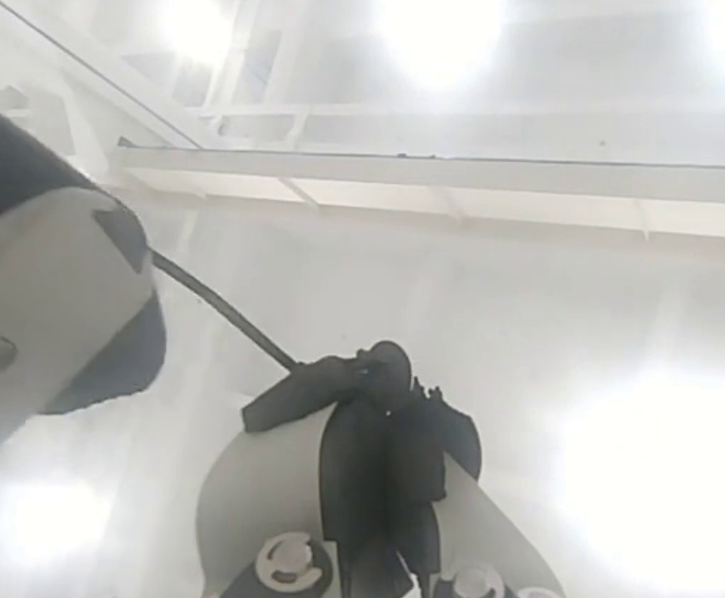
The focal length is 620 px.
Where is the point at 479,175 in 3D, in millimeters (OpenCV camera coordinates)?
(424, -400, 2331)

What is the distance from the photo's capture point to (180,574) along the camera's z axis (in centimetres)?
356.8

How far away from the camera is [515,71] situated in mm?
3236

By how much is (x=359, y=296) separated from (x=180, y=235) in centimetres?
117.7

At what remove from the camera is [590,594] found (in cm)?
230.2

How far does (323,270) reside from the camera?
3753 millimetres

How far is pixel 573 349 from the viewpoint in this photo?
2.752m

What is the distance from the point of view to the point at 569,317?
9.350ft

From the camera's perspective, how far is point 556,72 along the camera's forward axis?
314.5 centimetres

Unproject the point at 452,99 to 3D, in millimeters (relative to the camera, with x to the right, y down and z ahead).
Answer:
(455, -908, 3291)

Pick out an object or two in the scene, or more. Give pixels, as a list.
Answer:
- zip tie (297, 387)

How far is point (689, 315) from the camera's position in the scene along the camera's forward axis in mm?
2538

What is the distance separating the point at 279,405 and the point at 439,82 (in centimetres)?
341.0
